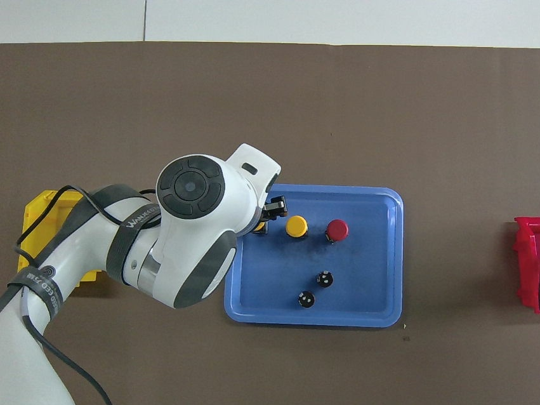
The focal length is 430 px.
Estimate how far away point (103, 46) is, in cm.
90.3
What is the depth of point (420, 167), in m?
0.88
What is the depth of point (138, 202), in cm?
50.0
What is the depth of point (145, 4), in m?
0.92
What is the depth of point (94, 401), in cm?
81.1
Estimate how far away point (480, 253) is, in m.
0.85
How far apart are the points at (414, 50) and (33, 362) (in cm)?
83.1
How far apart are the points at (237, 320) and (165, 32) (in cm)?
61.1
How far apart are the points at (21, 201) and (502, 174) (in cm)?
96.1
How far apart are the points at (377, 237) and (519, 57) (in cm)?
47.3
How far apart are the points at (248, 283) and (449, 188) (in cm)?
44.0
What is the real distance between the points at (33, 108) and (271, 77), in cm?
49.0
